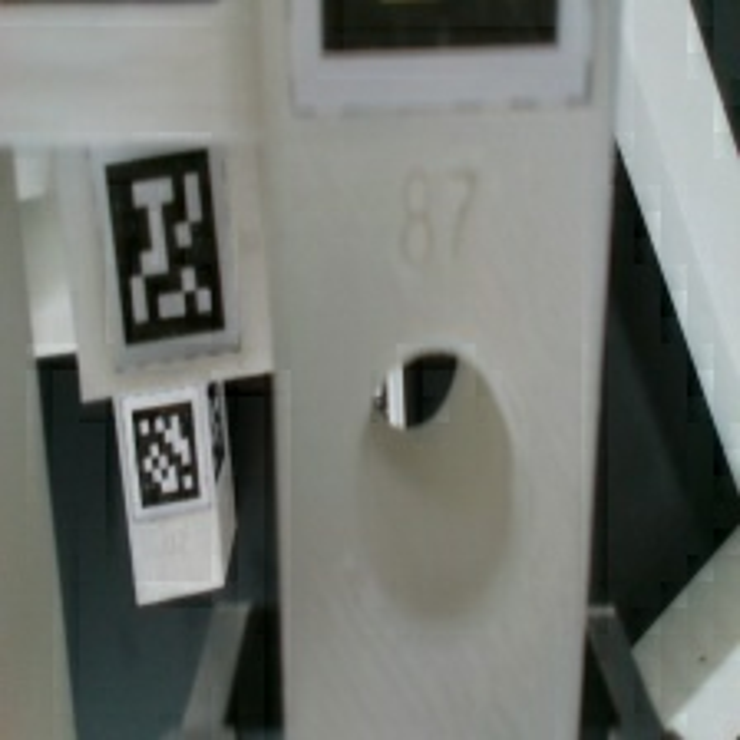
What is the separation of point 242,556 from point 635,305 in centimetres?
16.6

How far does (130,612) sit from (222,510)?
0.047 m

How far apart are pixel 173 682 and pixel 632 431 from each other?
198 mm

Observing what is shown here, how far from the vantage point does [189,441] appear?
19.9 cm

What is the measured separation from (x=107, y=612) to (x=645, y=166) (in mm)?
227

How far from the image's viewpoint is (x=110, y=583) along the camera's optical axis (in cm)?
21.2

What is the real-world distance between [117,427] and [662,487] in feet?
0.711

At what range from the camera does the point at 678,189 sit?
17.4 cm

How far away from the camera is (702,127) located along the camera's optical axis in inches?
6.68

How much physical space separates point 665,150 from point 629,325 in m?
0.046

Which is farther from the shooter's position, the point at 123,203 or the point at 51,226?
the point at 51,226

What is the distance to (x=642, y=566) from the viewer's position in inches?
8.68

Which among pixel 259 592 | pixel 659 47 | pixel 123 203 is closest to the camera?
pixel 123 203

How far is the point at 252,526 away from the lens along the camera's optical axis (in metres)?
0.212

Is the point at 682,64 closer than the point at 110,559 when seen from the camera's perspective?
Yes

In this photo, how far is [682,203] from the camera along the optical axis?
175 mm

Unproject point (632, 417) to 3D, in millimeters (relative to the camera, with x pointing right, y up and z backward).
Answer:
(104, -12, -211)

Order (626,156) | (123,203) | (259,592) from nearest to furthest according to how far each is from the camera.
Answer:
(123,203), (626,156), (259,592)

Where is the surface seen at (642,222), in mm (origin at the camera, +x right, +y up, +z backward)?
(102, 30, -200)

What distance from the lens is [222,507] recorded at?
20.6cm

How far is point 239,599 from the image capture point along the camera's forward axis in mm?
216

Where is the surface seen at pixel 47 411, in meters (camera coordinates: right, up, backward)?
(-0.125, -0.010, -0.200)
